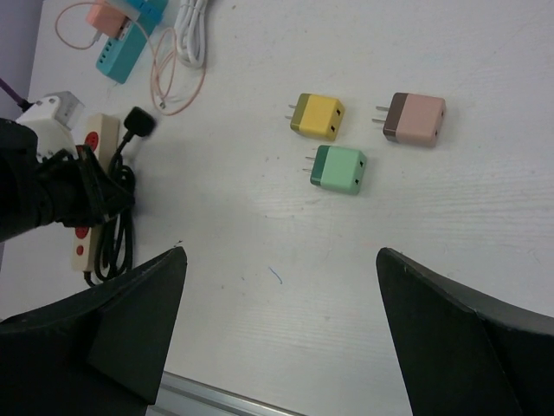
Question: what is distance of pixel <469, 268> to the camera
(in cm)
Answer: 28.5 cm

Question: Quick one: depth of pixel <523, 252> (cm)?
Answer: 26.9 cm

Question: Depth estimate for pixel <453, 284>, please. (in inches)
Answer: 3.8 in

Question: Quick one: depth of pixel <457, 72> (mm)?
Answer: 310 mm

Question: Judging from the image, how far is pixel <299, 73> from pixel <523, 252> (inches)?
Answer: 11.3 in

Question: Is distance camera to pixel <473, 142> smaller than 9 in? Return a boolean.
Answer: false

